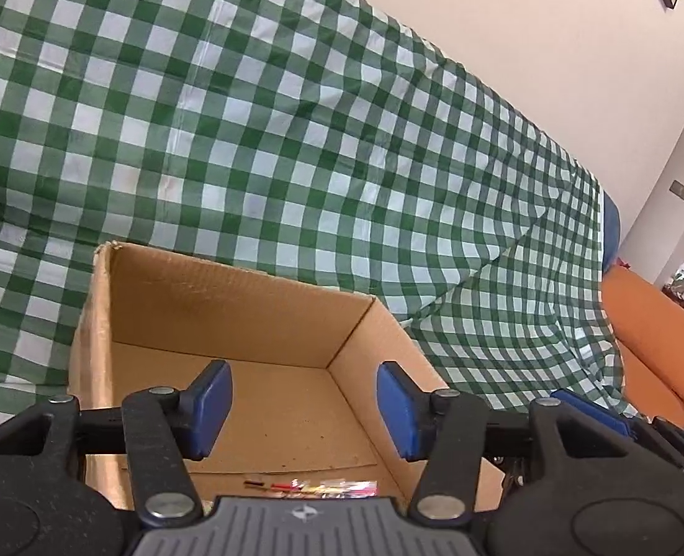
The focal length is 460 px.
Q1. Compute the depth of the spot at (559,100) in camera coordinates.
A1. 1.087 m.

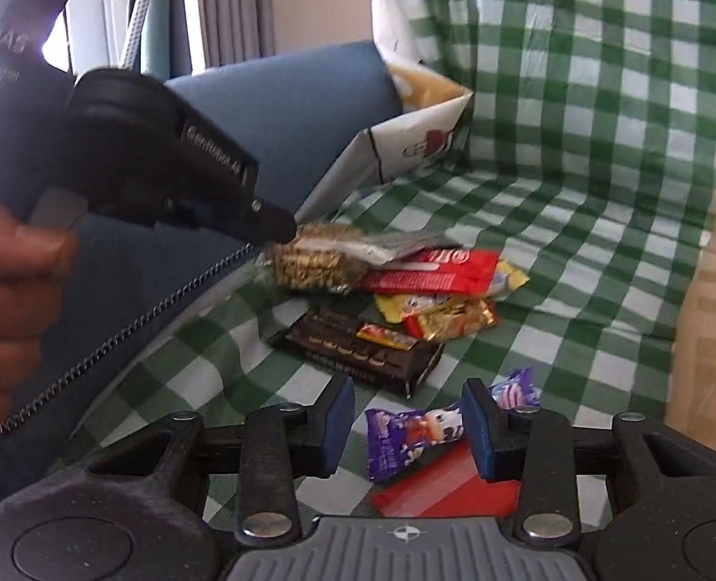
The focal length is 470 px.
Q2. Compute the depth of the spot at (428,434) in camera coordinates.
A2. 0.244 m.

